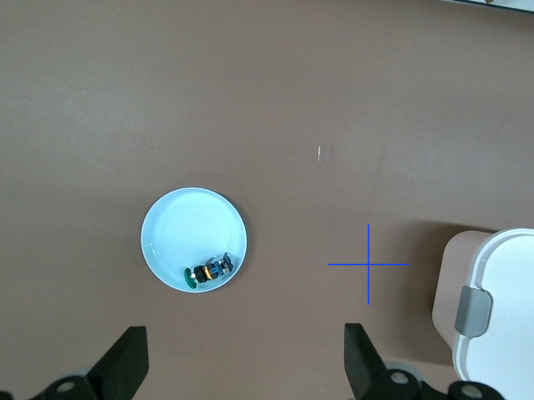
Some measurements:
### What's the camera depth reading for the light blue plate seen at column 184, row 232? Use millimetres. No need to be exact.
590mm

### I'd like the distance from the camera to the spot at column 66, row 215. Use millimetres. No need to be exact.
601mm

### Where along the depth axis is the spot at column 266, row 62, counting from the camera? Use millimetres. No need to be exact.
566mm

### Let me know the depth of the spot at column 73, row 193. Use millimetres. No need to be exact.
597mm

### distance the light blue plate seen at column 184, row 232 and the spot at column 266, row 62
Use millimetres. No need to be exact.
324mm

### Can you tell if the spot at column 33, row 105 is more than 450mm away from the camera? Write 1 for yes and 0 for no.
1

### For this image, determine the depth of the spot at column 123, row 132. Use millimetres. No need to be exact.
585mm

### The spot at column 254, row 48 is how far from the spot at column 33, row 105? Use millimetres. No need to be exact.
399mm

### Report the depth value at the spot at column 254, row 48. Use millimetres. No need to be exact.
565mm

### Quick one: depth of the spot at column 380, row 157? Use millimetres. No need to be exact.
570mm

